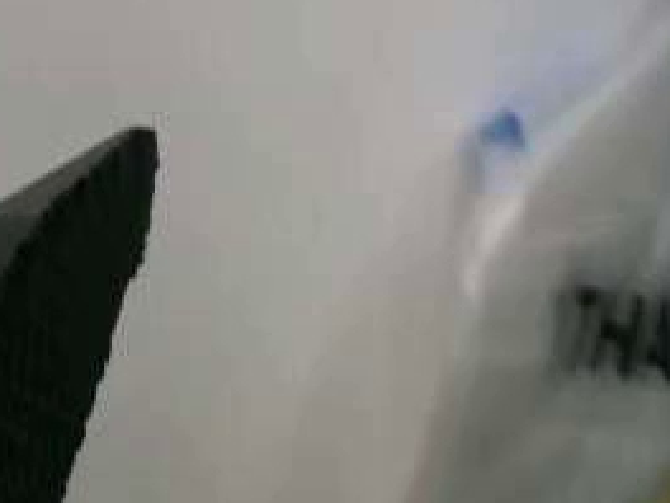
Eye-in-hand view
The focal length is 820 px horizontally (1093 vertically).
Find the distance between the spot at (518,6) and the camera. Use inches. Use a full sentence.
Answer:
The z-distance from the camera to the spot at (518,6) is 14.7 inches.
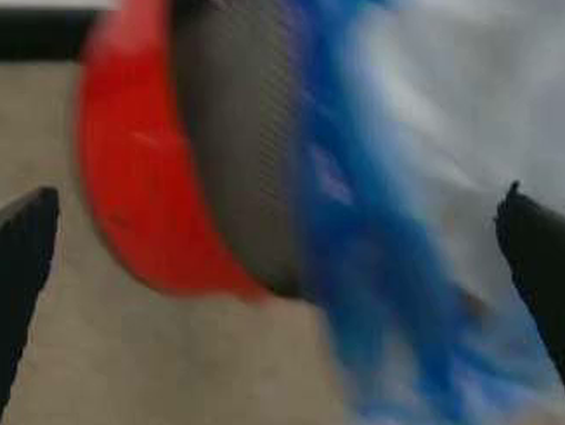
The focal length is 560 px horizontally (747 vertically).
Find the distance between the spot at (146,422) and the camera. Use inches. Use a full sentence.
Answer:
The z-distance from the camera to the spot at (146,422) is 17.8 inches.
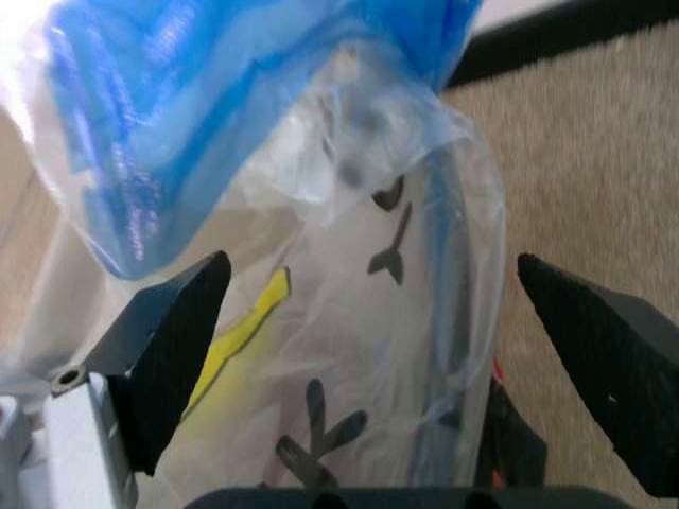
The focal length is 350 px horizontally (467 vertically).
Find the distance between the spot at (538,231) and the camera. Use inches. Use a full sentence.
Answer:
The z-distance from the camera to the spot at (538,231) is 13.2 inches.
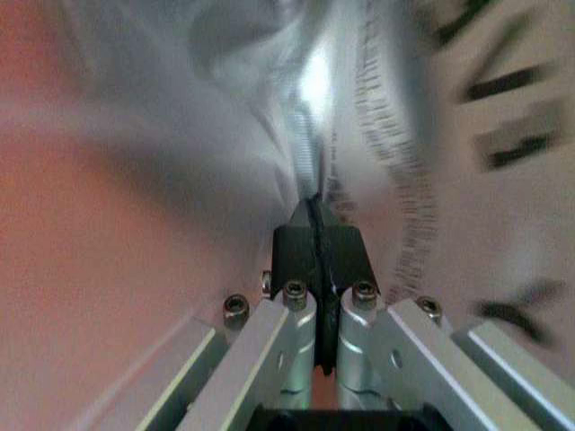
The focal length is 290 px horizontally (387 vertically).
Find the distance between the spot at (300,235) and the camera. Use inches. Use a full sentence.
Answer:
The z-distance from the camera to the spot at (300,235) is 4.6 inches.
